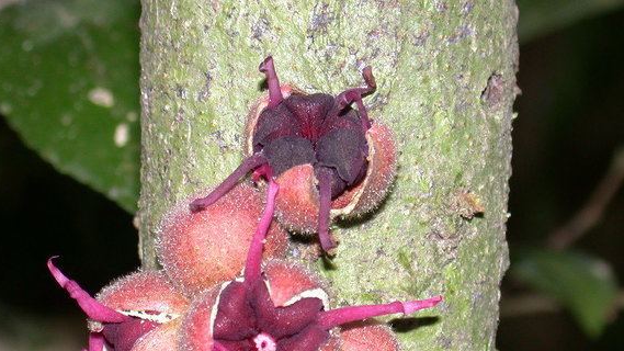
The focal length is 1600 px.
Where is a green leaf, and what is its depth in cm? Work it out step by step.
Location: (573, 284)
Edges: (524, 256), (612, 308)
Size in the image = √((612 − 524)² + (308 − 256)²) = 102 px
Physical size ≈ 2.7 cm
Depth = focal length × physical size / size in the image = 1600 × 2.7 / 102 = 42.4 cm
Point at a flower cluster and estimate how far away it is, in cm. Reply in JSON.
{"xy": [252, 298], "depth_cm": 21.9}
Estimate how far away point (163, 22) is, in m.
0.241
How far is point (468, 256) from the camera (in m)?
0.243
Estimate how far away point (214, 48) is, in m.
0.236
